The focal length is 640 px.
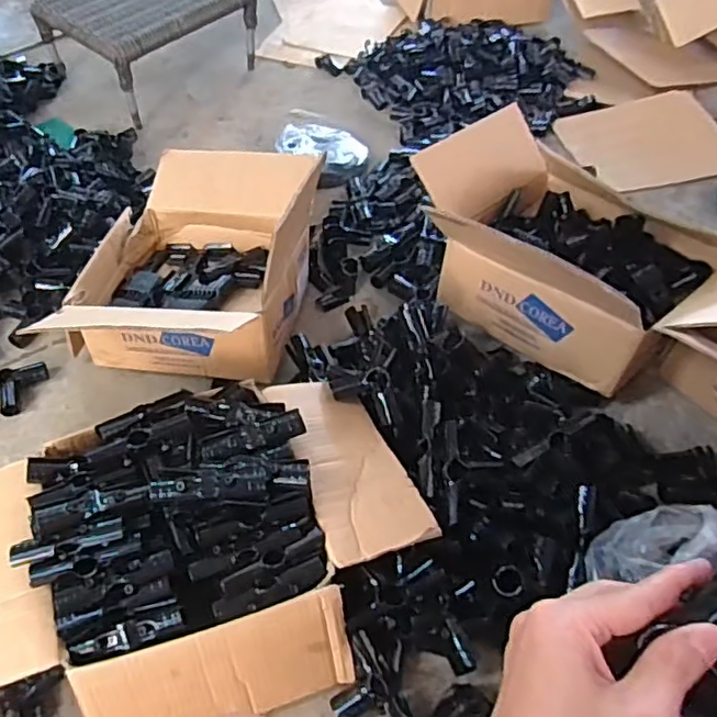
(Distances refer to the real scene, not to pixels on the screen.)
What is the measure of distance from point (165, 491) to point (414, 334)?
16.97 inches

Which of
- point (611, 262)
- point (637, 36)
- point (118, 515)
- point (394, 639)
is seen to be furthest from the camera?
point (637, 36)

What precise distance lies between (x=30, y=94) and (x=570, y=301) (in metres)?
1.383

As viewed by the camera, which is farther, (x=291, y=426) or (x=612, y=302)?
(x=612, y=302)

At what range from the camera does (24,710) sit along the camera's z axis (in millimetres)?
703

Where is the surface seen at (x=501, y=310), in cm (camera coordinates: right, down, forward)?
(21.4, -7.6, 106.6)

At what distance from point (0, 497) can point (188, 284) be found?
473mm

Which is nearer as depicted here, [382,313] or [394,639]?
[394,639]

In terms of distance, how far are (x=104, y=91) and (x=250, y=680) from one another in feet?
4.863

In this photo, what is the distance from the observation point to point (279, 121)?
1.577 metres

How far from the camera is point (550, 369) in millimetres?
1056

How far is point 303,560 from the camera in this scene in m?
0.729

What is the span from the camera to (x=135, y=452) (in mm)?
745

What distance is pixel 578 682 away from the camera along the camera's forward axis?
319mm

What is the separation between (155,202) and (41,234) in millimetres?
221

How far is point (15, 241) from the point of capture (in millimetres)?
1092

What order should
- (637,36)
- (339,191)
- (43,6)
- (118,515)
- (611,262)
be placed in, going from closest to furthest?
(118,515)
(611,262)
(339,191)
(43,6)
(637,36)

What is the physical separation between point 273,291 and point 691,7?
142.2cm

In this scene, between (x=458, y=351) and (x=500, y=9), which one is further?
(x=500, y=9)

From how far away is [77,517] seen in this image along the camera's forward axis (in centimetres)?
67.1

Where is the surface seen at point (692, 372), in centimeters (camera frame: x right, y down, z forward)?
(47.2, 2.1, 103.9)

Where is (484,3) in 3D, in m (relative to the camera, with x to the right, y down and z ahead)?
(0.338, -1.006, 1.902)

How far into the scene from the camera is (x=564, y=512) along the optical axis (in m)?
0.829
